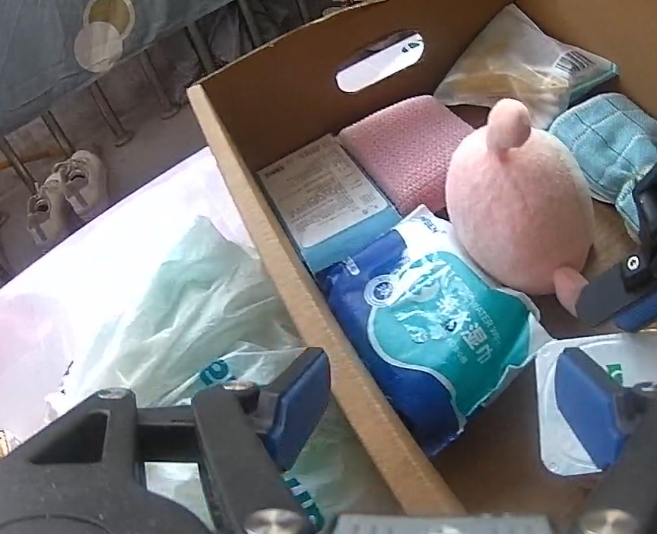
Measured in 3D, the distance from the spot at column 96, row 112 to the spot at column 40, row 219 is 0.353 meters.
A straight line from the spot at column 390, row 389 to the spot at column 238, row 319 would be 0.080 meters long.
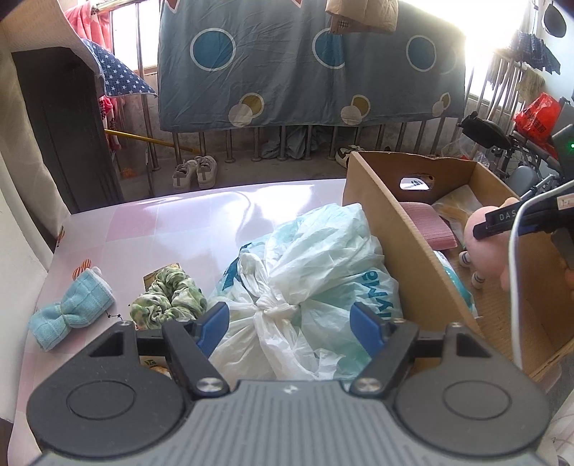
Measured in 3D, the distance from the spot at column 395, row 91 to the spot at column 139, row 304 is 1.444 meters.
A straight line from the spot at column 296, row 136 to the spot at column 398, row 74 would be 0.658 meters long.
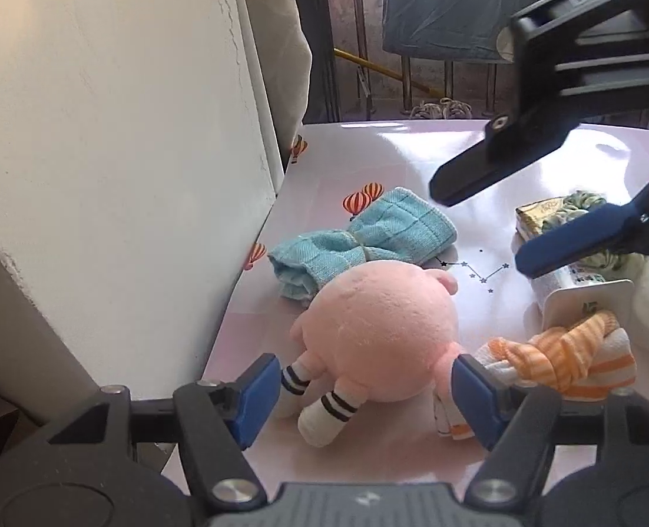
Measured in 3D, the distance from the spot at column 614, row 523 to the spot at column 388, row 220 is 0.309 meters.
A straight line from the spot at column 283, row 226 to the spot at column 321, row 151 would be 0.132 meters long.
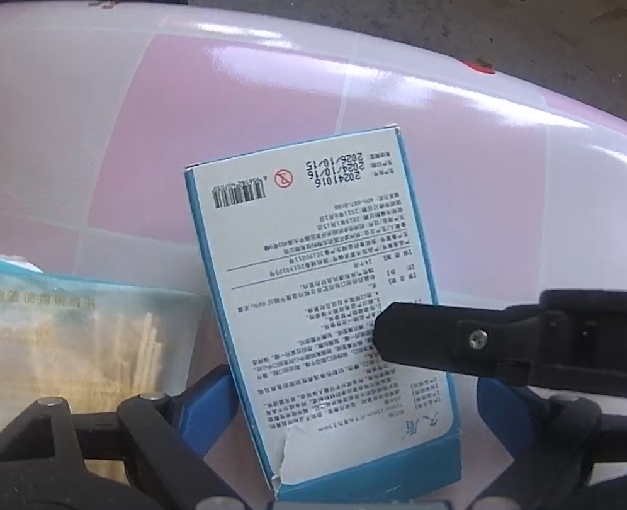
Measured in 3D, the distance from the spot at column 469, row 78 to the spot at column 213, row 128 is 0.124 meters.
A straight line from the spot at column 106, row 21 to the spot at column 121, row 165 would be 0.091 meters long.
